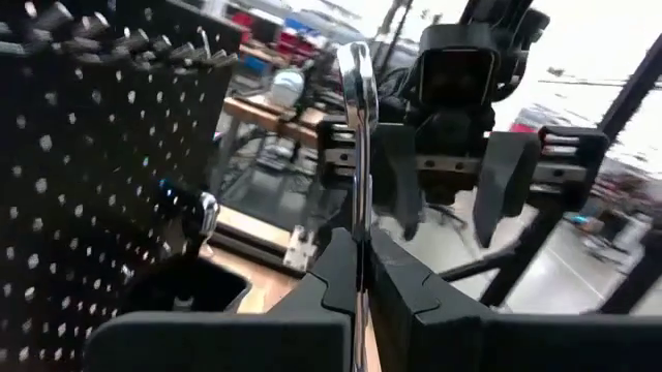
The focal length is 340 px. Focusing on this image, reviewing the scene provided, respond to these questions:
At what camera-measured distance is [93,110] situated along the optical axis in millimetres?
186

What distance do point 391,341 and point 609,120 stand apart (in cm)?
70.6

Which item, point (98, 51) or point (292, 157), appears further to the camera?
point (292, 157)

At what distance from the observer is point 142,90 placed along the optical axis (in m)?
0.215

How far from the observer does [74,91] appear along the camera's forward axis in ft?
0.563

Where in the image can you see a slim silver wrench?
[359, 155]

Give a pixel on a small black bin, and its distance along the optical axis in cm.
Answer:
(198, 284), 34.4 cm

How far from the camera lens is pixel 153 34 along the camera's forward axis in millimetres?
203

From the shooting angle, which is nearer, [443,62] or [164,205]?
[443,62]

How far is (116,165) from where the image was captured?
0.222m

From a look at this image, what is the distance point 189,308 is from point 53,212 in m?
0.191

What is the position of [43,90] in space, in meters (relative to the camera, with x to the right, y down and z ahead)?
(-0.137, -0.047, 0.157)

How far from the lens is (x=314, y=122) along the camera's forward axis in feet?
6.855

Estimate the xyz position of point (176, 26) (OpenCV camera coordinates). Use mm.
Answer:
(-103, -107, 218)

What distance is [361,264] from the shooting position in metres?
0.090

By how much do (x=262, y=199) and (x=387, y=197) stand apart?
257.4 centimetres

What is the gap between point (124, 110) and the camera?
0.684ft

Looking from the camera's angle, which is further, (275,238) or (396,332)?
(275,238)

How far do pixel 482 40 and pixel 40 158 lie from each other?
0.850 feet
